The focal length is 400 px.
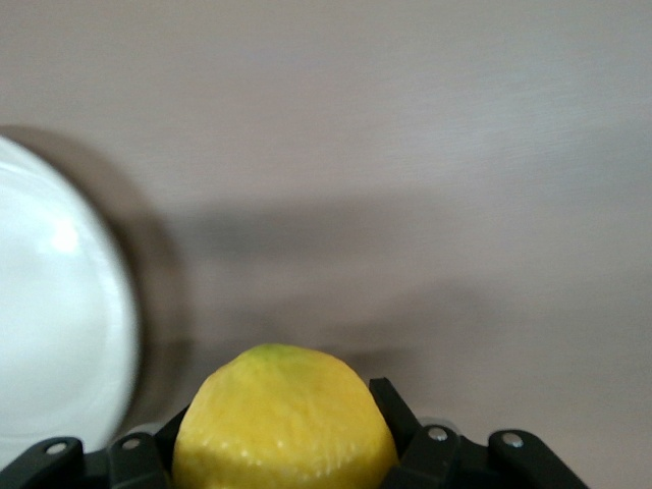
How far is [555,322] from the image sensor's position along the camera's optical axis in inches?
7.13

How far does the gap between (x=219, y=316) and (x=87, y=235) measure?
0.079 meters

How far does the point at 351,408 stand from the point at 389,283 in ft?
0.272

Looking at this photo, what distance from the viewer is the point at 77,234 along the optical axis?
0.658 ft

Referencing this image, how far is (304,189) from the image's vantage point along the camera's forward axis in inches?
7.34

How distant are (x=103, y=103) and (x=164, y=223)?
6.6 cm

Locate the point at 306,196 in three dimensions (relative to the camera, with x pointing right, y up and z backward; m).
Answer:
(-0.011, 0.024, -0.187)

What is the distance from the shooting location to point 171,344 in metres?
0.210

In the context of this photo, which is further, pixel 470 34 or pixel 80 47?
pixel 80 47

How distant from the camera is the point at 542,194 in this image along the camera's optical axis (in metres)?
0.173

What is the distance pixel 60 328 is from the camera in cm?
20.6

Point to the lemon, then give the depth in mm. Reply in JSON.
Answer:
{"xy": [285, 422], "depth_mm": 104}

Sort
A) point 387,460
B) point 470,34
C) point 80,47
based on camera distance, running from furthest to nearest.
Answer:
point 80,47 → point 470,34 → point 387,460

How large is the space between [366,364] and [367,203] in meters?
0.080

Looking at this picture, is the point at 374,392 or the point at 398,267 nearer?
the point at 374,392

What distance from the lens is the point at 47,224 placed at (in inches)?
7.93

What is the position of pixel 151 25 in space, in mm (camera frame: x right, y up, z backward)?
(-84, 104, -184)

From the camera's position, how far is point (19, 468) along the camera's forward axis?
0.097 m
